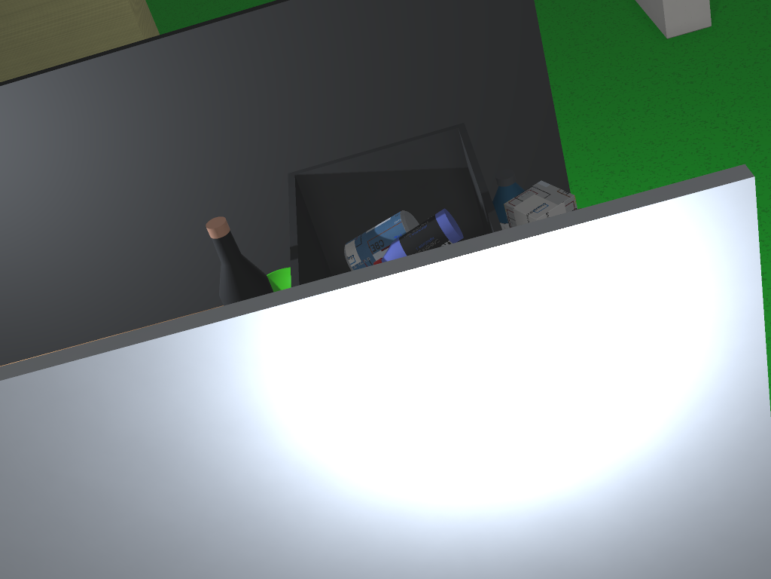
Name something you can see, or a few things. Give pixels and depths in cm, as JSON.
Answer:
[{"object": "bottle", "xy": [425, 237], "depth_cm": 143.7}]

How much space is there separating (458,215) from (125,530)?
0.960 metres

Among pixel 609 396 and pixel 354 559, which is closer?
pixel 609 396

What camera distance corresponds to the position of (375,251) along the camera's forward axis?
4.985ft

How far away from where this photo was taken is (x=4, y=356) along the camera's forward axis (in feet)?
6.851

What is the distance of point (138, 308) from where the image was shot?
2.047 meters

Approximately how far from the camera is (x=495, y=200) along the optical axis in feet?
5.279

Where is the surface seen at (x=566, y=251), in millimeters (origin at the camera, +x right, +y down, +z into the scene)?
(140, -29, 792)

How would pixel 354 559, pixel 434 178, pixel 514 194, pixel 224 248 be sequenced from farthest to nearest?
pixel 434 178 > pixel 514 194 > pixel 224 248 > pixel 354 559

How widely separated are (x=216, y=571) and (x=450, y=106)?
1.101 m

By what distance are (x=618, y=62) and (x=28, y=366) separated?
305.7 centimetres

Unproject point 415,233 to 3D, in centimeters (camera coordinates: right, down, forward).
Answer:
(4.3, -7.9, 144.5)

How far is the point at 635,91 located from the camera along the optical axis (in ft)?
10.996

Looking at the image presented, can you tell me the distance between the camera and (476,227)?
69.48 inches

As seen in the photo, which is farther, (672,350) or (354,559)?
(354,559)

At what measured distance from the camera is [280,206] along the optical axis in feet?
6.368

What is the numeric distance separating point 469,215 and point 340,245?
0.743ft

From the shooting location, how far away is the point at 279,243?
1986 mm
